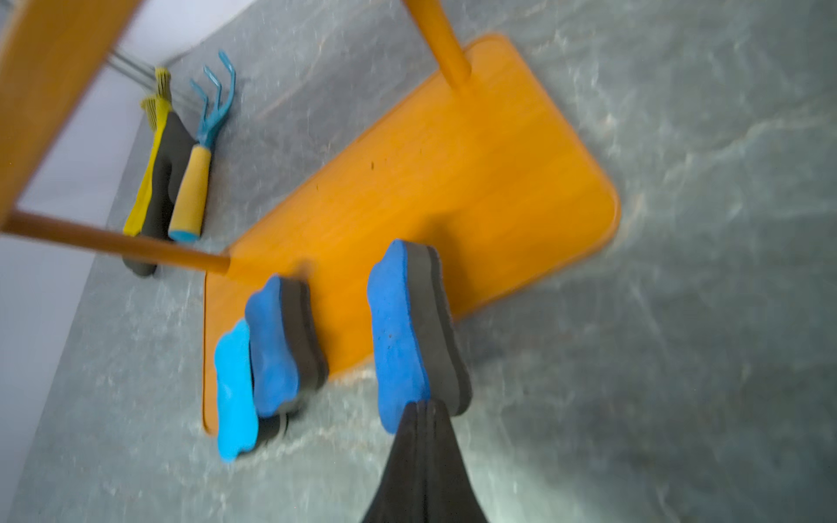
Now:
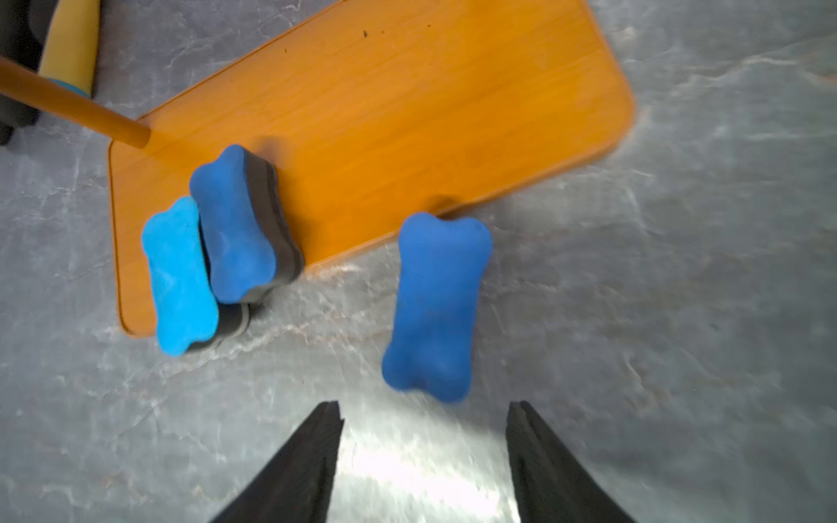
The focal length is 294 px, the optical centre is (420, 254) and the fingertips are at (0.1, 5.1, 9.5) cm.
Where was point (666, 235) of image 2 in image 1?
[687, 339]
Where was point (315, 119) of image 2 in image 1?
[337, 241]
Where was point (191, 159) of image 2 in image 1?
[256, 278]
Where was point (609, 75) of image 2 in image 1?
[588, 171]
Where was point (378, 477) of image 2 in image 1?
out of view
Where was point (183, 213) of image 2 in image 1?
[240, 334]
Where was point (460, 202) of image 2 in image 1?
[457, 310]
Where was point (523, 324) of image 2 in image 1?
[532, 444]
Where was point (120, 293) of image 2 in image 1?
[204, 395]
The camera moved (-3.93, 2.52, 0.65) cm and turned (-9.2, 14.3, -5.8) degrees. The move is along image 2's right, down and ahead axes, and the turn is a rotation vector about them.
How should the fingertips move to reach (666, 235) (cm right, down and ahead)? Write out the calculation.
Same point in image 1: (687, 339)
Lens distortion: small
With the camera's turn undone = (687, 339) rotated by (9.2, -14.3, 5.8) degrees = (564, 298)
Parallax in x = 564 − 666 = -102 px
Pixels from centre = 564 − 420 = 144 px
Depth = (focal length × move right − pixels from centre × move ahead) ÷ parallax = (294 × (-3.93) − 144 × 0.65) ÷ (-102) = (-1155.42 − 93.6) ÷ (-102) = -1249.02 ÷ (-102) = 12.2 cm
Right of the camera = (x − centre x) × depth ÷ focal length = (666 − 420) × 12.2 ÷ 294 = 10.2 cm
Down from the camera = (y − centre y) × depth ÷ focal length = (235 − 254) × 12.2 ÷ 294 = -0.8 cm
From the fingertips = (right, down, depth) − fingertips = (10.2, -0.8, 12.2) − (0.1, 5.1, 9.5) = (10.1, -5.9, 2.7) cm
Is that point where the fingertips would close? no
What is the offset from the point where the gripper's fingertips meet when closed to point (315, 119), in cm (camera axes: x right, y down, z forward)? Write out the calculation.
Same point in image 1: (337, 241)
Lens distortion: small
With the camera's turn undone = (337, 241) rotated by (9.2, -14.3, 5.8) degrees = (251, 175)
Parallax in x = 251 − 315 = -64 px
Pixels from centre = 251 − 420 = -169 px
Depth = (focal length × move right − pixels from centre × move ahead) ÷ parallax = (294 × (-3.93) − (-169) × 0.65) ÷ (-64) = (-1155.42 − (-109.85)) ÷ (-64) = -1045.57 ÷ (-64) = 16.3 cm
Right of the camera ≈ -5.8 cm
Down from the camera ≈ -7.0 cm
From the fingertips = (right, down, depth) − fingertips = (-5.8, -7.0, 16.3) − (0.1, 5.1, 9.5) = (-5.9, -12.1, 6.8) cm
Is that point where the fingertips would close? no
